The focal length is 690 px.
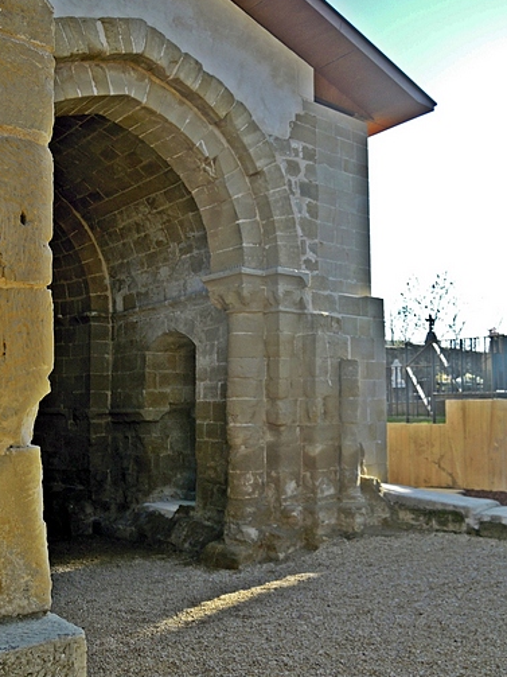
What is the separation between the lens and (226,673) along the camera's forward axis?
3.57 meters

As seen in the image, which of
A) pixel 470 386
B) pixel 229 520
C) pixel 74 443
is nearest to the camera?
pixel 229 520

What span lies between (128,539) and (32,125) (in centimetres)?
691

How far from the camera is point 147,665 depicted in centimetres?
373

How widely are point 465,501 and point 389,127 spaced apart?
4338mm

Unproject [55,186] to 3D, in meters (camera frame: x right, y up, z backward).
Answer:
(-2.27, 1.75, -7.96)

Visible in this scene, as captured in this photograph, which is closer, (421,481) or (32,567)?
(32,567)

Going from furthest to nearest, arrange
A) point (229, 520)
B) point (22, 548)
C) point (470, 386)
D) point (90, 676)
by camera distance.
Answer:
point (470, 386) > point (229, 520) > point (90, 676) > point (22, 548)

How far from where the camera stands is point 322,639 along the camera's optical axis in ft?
13.2

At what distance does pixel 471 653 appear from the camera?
373 centimetres

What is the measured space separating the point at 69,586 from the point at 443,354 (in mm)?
8954

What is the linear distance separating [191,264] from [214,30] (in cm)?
234

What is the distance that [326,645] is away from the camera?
3927 millimetres

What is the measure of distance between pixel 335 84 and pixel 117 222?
295cm

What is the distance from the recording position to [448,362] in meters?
12.8

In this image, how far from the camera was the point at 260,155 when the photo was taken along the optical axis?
670 centimetres

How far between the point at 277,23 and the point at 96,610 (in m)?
5.65

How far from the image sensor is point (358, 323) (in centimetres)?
725

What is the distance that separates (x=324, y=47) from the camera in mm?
7223

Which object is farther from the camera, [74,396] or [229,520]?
[74,396]

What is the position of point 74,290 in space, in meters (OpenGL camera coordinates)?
(-2.33, 0.63, -9.01)

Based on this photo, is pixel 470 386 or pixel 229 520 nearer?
pixel 229 520

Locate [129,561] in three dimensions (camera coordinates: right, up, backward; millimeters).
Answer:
(-1202, -2170, -6705)
